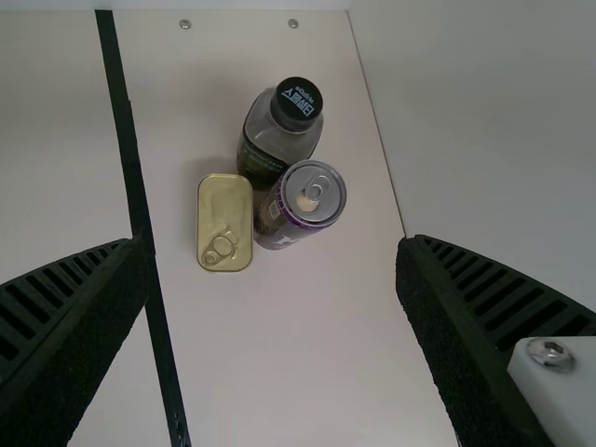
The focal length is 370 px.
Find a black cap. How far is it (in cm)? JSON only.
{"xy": [296, 101], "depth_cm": 28.2}
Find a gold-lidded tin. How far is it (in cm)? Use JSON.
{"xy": [224, 197], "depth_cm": 37.2}
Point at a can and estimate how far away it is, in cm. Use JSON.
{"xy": [304, 202], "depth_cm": 28.6}
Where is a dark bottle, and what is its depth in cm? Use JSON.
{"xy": [282, 129], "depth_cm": 29.7}
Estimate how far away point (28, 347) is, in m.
0.068
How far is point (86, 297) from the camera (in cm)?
8.3
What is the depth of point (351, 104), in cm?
49.0
